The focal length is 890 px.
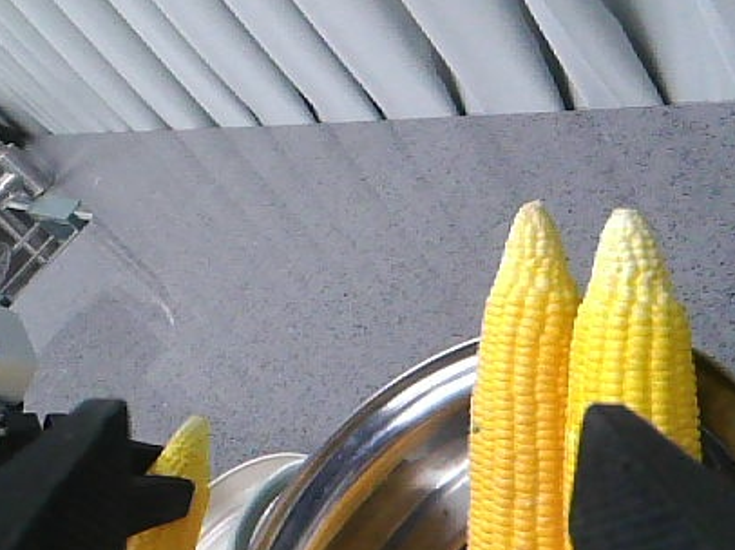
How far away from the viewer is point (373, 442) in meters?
0.408

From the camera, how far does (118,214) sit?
1.231 metres

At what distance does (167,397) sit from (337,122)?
1.247 feet

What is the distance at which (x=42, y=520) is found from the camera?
86mm

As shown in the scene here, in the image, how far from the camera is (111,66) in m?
1.333

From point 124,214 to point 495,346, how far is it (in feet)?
3.123

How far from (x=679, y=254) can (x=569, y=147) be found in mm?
180

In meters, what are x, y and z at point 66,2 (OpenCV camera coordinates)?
(-0.417, -0.378, 1.236)

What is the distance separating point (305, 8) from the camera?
0.858 metres

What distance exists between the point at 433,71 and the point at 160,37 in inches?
17.92

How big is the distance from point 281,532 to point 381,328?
1.050 feet

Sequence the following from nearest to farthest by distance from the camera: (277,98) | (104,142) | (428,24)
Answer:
(428,24) → (277,98) → (104,142)

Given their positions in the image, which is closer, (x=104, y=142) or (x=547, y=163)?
(x=547, y=163)

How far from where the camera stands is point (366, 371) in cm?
67.5

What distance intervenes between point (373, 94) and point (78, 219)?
593mm

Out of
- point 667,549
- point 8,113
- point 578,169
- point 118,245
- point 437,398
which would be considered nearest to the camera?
point 667,549

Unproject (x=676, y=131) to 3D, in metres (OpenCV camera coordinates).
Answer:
(0.225, -0.105, 0.657)

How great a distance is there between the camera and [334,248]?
0.825 m

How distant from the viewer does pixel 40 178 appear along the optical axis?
1.567 m

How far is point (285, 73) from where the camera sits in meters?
0.996

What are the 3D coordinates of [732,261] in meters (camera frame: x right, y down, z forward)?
(0.218, -0.008, 0.542)

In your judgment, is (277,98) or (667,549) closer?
(667,549)
